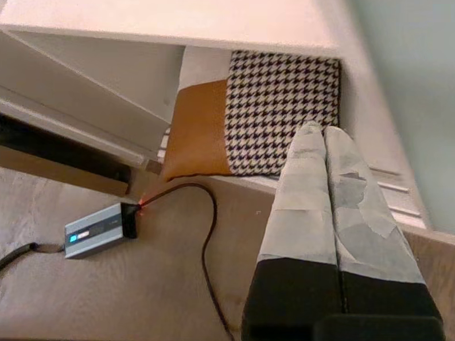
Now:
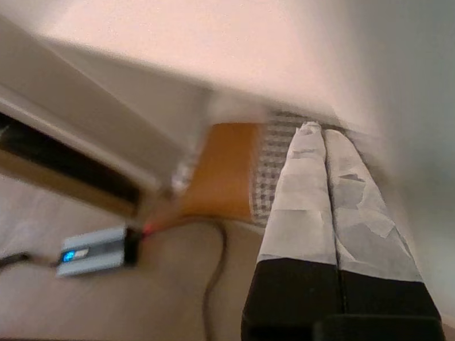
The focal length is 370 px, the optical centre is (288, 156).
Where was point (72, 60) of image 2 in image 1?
[36, 46]
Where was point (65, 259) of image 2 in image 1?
[71, 242]
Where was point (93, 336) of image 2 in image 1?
[109, 306]
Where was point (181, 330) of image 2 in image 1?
[186, 287]
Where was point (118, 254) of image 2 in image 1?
[117, 229]
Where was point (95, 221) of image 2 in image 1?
[92, 203]
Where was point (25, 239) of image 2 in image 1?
[32, 230]
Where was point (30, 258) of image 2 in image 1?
[39, 247]
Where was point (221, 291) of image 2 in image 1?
[217, 247]
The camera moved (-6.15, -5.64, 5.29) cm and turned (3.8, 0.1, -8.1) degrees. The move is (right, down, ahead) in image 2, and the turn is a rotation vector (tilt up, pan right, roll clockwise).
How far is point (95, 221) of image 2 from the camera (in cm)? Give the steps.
In image 1: (92, 203)
Lens distortion: small
Without the rotation = (92, 203) rotated by (-3.8, -0.1, 8.1) degrees = (83, 200)
Disparity in y = 200 - 221 = -21 px
Pixels from centre = 200 - 156 = 44 px
Depth = (focal length * move down - pixels from centre * move ahead) / disparity = (370 * (-5.64) - 44 * 5.29) / (-21) = (-2086.8 - 232.76) / (-21) = -2319.56 / (-21) = 110.5 cm
